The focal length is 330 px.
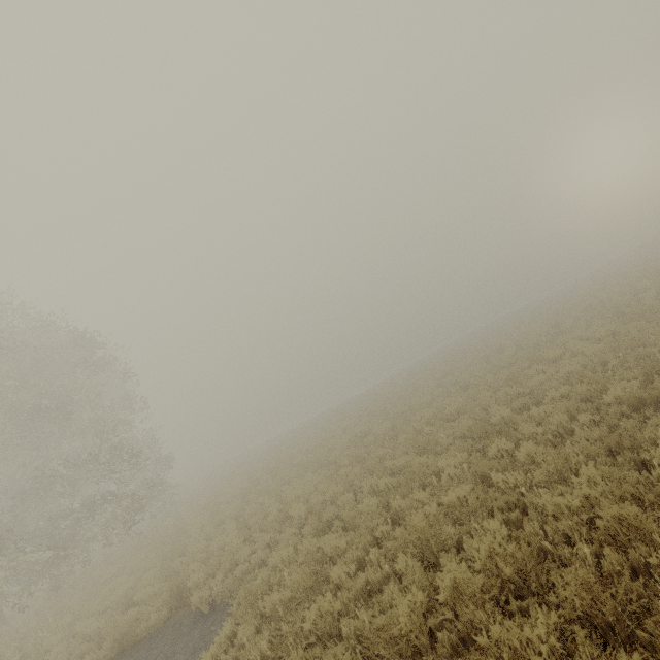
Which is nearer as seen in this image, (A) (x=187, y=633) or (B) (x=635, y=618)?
(B) (x=635, y=618)

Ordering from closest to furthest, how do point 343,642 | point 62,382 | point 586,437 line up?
point 343,642 < point 586,437 < point 62,382

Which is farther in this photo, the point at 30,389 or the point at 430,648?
the point at 30,389

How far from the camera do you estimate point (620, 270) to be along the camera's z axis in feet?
105

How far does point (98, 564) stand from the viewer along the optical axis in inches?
797

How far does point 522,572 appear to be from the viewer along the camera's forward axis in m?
4.35

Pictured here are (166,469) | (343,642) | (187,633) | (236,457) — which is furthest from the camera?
(236,457)

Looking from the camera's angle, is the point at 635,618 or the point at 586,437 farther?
the point at 586,437

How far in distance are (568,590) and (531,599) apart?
0.58 meters

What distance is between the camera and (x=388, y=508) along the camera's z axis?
8984mm

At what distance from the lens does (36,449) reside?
642 inches

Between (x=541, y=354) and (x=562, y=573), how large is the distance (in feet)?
42.9

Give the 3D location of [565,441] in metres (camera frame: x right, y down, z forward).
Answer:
(5.51, 2.62, 7.72)

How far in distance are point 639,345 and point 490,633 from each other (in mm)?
10734

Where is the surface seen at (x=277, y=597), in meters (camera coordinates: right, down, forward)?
(-0.98, 5.05, 6.23)

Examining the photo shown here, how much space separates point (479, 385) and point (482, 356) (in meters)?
7.46

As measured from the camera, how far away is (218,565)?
34.2 feet

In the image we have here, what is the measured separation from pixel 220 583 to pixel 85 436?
1447 centimetres

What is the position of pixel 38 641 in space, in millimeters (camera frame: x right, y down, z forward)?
(-9876, 10576, 11188)

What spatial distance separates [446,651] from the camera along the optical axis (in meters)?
4.06

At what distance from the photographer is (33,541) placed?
16625mm

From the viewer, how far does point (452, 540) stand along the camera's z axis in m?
5.78
